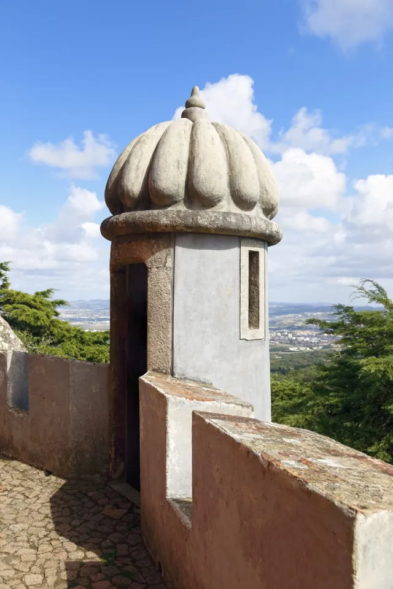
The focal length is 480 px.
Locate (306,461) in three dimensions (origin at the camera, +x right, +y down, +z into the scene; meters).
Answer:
(0.44, 0.67, 1.93)

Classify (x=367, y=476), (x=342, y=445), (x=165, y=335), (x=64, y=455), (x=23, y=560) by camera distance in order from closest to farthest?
(x=367, y=476), (x=342, y=445), (x=23, y=560), (x=165, y=335), (x=64, y=455)

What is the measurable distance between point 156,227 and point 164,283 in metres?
0.51

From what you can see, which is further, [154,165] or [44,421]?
[44,421]

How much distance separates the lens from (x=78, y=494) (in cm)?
489

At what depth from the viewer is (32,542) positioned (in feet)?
12.8

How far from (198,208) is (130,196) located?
0.68 metres

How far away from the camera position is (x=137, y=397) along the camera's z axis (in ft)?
17.4

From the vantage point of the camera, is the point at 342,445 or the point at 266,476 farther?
the point at 342,445

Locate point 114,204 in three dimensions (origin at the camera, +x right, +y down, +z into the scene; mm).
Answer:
(-842, -924, 4965)

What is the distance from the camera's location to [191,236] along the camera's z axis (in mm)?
4398

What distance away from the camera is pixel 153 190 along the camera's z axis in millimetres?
4414

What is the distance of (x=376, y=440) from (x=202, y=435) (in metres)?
8.14

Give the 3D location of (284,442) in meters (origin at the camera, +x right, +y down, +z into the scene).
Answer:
(0.40, 0.68, 2.24)

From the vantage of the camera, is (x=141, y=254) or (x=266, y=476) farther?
(x=141, y=254)

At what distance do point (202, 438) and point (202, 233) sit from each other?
225 centimetres

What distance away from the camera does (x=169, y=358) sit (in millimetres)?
4312

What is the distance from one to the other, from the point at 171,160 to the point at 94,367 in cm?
239

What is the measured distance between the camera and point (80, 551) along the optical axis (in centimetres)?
379

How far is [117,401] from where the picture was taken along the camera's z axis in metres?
5.18

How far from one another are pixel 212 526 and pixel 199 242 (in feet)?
8.36

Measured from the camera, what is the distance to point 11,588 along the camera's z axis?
3.29 meters

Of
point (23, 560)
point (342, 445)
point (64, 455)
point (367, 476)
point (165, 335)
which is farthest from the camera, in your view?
point (64, 455)
